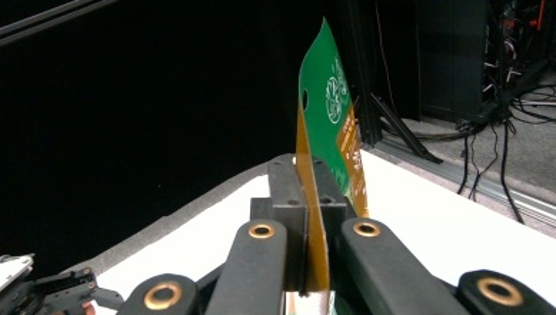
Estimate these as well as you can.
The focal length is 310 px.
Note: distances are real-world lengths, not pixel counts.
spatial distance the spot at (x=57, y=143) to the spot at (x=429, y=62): 161.1 cm
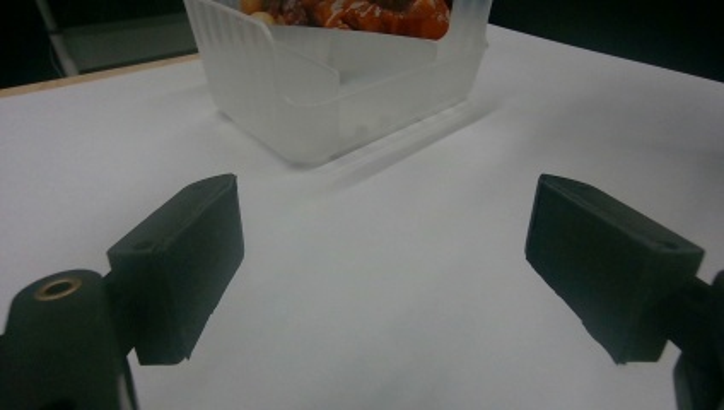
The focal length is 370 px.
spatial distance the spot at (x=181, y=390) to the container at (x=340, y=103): 17.7 cm
